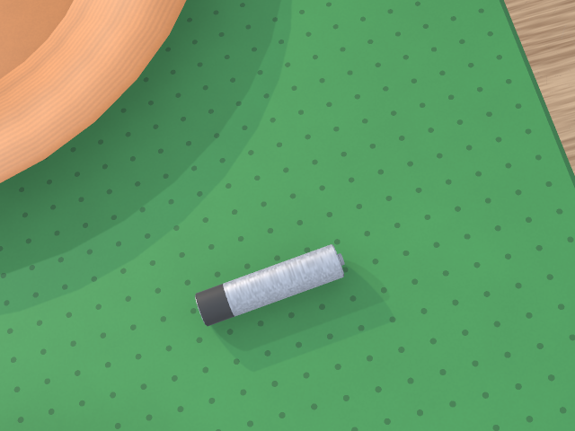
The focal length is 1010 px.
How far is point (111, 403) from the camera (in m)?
0.301
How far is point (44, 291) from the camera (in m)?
0.319
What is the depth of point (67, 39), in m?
0.348
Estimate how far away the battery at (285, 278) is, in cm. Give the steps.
Real size ≈ 4.5 cm
Edge pixels: (199, 310), (342, 258)
Size in the image = √((342 - 199)² + (310 - 258)²) = 152 px
Distance = focal length × real size / size in the image = 1010 × 4.5 / 152 = 29.9 cm
